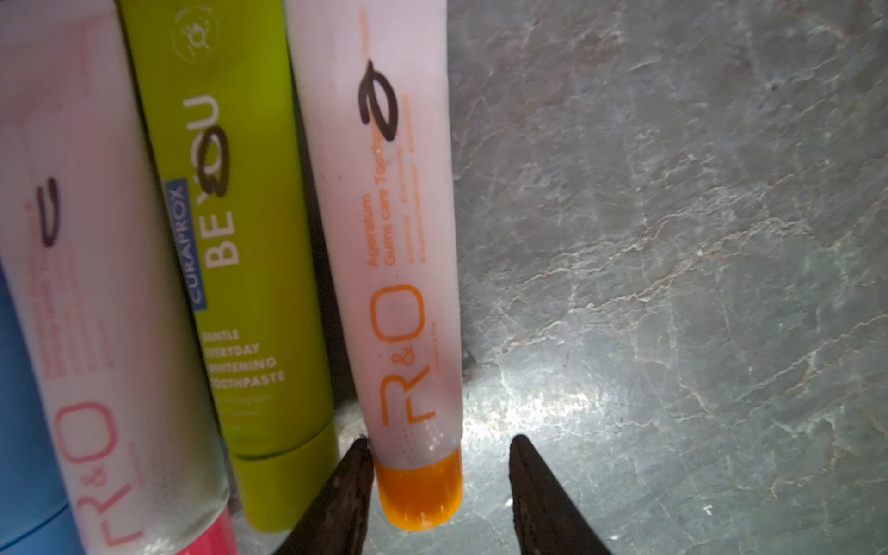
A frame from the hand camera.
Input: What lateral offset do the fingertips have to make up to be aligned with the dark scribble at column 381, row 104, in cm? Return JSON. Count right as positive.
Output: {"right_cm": -1.5}
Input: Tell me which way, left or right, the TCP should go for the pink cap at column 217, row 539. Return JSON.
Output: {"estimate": "left"}
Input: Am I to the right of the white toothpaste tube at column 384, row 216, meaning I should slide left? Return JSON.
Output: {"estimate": true}
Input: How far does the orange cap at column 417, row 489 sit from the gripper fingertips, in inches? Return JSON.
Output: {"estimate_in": 0.5}
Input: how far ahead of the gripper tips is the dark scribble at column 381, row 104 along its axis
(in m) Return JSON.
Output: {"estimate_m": 0.024}
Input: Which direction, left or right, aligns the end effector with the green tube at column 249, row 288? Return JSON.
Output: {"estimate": "left"}
